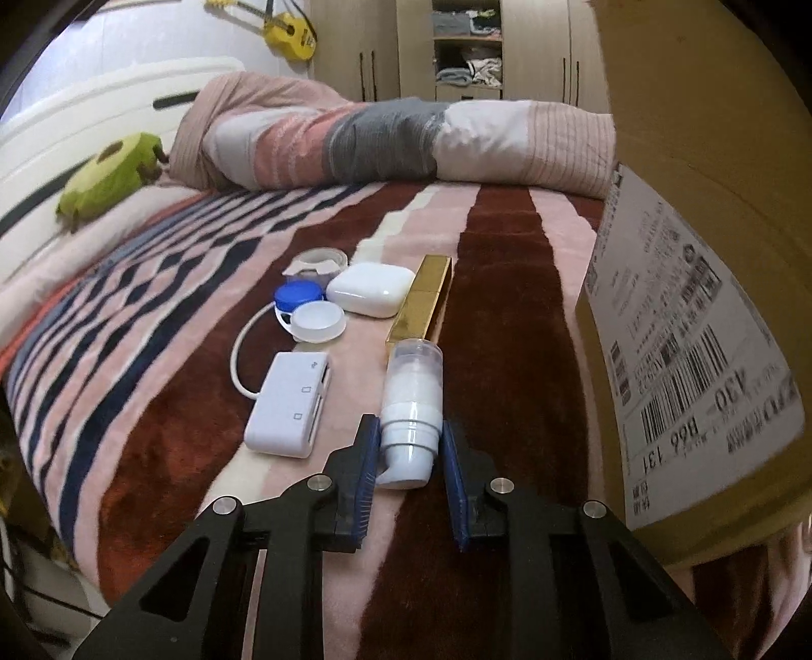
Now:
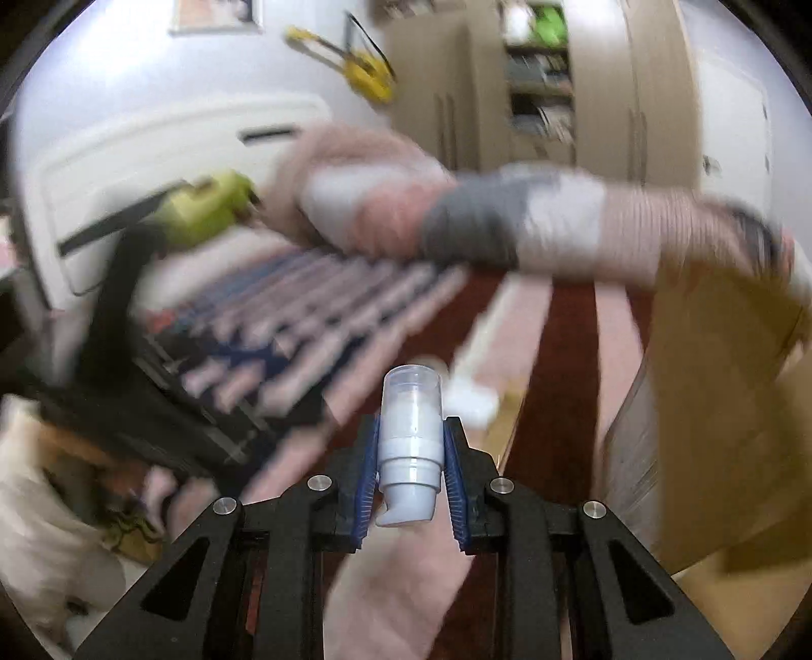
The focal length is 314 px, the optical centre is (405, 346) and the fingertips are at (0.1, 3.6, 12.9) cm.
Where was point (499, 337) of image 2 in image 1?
[416, 225]
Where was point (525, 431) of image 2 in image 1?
[462, 305]
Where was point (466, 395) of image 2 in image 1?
[373, 275]
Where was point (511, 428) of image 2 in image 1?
[436, 297]
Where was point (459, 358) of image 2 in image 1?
[364, 248]
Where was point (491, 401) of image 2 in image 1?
[406, 277]
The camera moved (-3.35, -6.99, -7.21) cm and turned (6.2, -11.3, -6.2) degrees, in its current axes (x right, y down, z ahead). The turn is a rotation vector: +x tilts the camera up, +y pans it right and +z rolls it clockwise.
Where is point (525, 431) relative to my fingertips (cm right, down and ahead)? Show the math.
Same point in image 1: (462, 305)
Lens distortion: too large to triangulate
Estimated depth: about 24.2 cm
Right of the camera: about 10.0 cm
Down from the camera: about 7.1 cm
From the fingertips = (right, down, depth) - fingertips = (10.0, 7.1, 24.2) - (0.1, 3.6, 12.9) = (9.9, 3.5, 11.3) cm
Between the fingers? no
